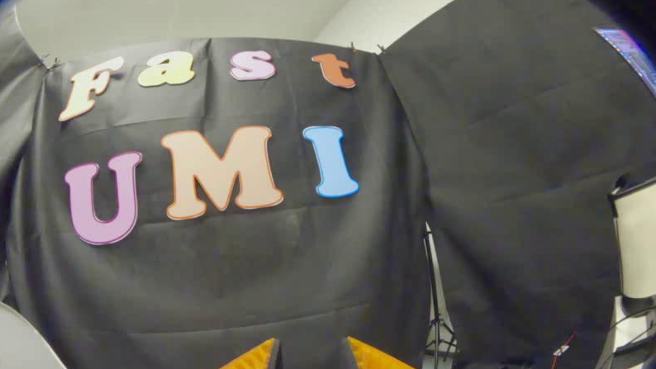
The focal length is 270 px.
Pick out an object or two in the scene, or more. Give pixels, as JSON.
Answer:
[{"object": "thin tripod stand", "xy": [435, 330]}, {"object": "lit screen", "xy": [640, 70]}]

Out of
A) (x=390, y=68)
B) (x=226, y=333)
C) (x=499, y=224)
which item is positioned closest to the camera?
(x=226, y=333)

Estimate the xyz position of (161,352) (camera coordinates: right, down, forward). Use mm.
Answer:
(-427, 477, 440)

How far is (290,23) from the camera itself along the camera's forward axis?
229.7 cm

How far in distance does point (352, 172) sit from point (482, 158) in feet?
1.432

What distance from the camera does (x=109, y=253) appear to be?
518 millimetres

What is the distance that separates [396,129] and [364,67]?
483 mm

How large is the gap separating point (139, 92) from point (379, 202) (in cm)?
101.5

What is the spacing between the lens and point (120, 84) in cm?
77.3

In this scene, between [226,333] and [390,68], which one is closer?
[226,333]

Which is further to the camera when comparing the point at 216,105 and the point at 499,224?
the point at 216,105

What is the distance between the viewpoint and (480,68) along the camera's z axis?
72.6 cm

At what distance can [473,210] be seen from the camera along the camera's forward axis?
73.8 cm

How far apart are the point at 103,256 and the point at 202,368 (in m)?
0.444

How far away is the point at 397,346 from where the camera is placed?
2.218 feet

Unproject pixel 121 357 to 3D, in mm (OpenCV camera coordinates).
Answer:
(-548, 496, 381)

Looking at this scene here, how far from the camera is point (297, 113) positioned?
36.35 inches

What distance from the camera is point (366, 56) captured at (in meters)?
1.286
